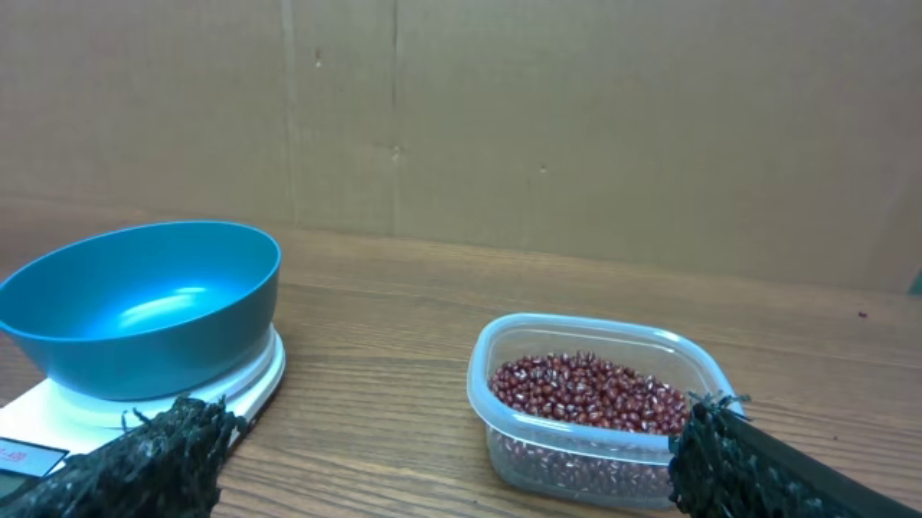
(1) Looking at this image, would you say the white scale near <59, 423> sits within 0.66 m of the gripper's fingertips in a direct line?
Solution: Yep
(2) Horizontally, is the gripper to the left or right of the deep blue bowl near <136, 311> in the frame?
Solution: Right
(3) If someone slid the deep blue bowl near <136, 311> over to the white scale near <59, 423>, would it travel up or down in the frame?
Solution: Down
